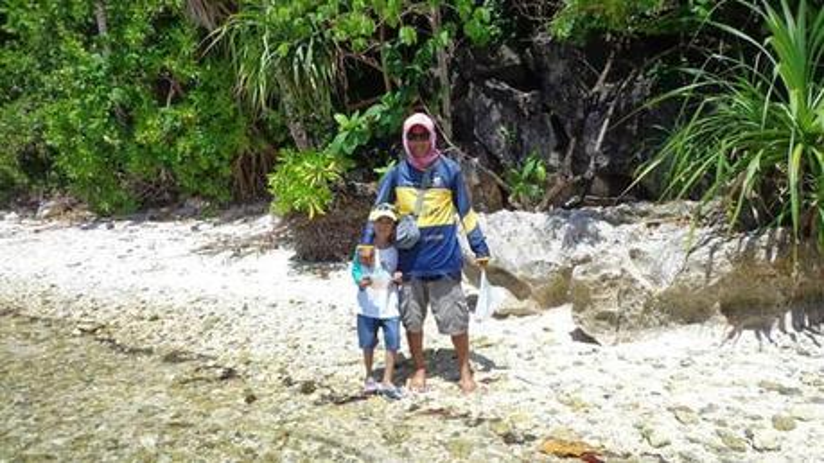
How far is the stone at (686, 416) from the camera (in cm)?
399.2
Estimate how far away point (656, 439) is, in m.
3.807
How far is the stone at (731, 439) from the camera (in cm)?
372.4
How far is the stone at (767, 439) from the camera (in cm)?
368.9
